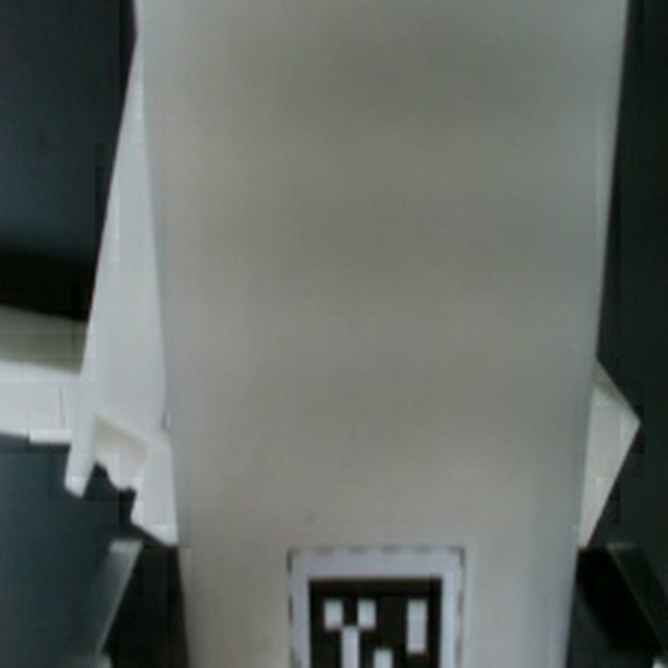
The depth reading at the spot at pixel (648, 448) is 0.280 m.
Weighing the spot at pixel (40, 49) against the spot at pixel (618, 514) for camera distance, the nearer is the spot at pixel (40, 49).
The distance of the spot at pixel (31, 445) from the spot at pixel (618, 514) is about 0.336 m.
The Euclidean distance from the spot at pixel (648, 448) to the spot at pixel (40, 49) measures 0.341 m.
